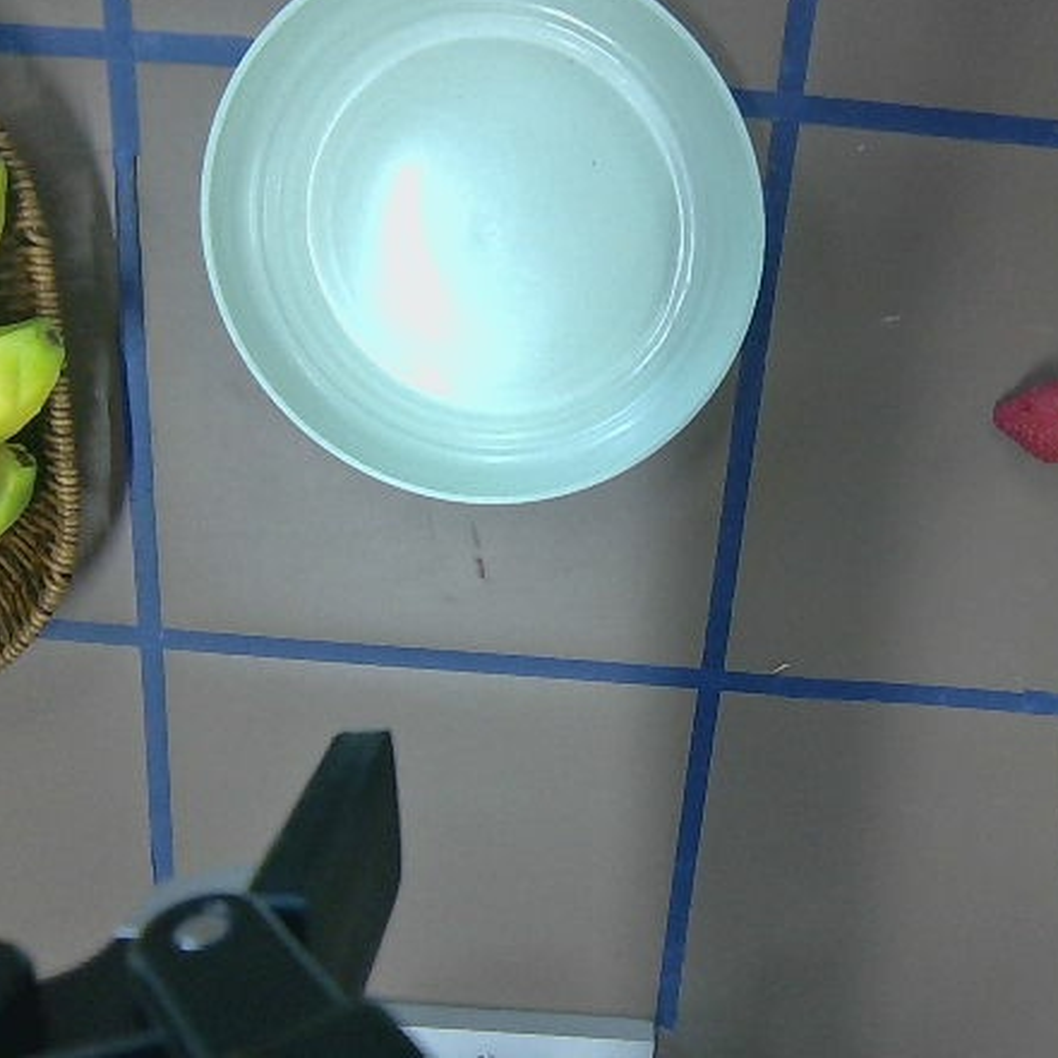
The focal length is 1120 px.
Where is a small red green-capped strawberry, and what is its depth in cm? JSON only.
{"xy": [1049, 416], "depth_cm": 42.2}
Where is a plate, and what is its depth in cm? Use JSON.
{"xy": [483, 207], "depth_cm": 41.3}
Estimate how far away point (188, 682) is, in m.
0.485
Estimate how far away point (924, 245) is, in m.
0.425
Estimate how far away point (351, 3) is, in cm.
37.6
